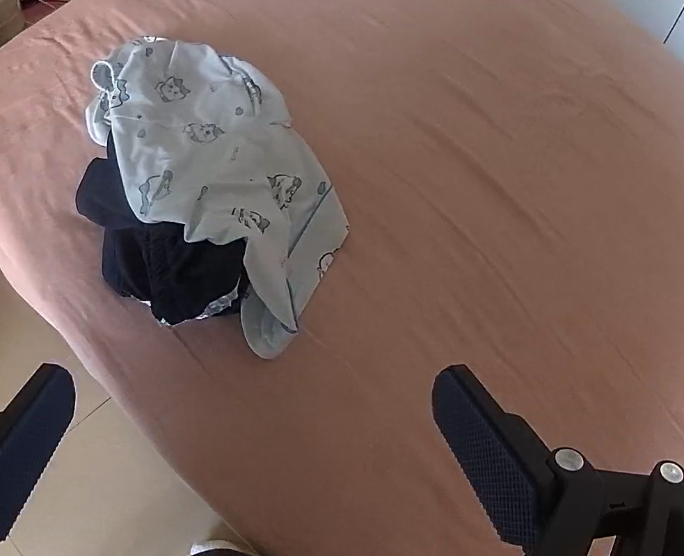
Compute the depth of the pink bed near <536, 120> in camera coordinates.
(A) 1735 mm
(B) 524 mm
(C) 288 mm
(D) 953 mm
(B)
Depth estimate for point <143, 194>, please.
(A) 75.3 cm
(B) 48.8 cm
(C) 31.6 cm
(C)
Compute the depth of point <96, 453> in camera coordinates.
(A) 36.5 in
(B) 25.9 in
(B)
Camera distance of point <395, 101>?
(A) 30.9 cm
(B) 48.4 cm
(B)
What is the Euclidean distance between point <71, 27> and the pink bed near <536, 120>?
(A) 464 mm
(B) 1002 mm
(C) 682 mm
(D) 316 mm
(C)
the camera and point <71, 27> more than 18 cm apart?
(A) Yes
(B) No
(A)
